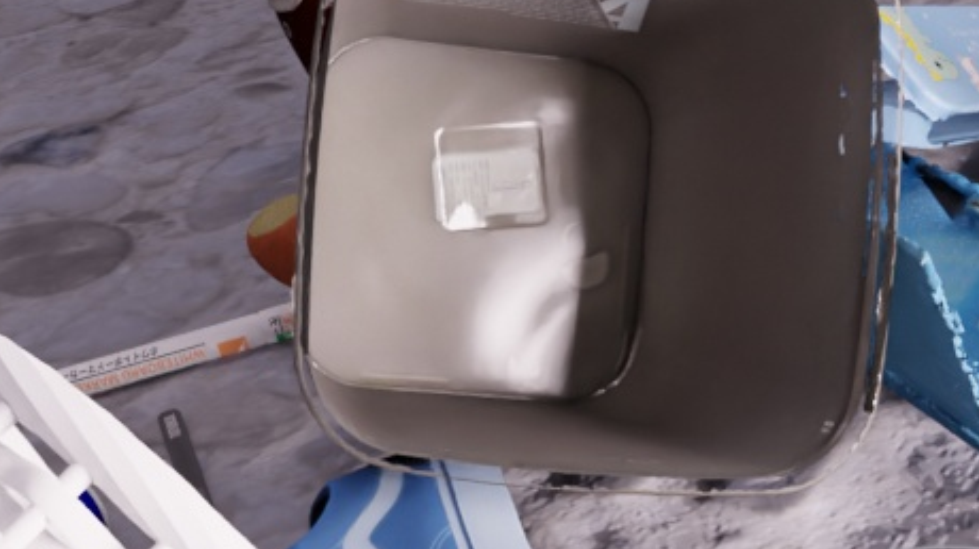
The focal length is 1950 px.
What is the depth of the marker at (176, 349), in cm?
94.7
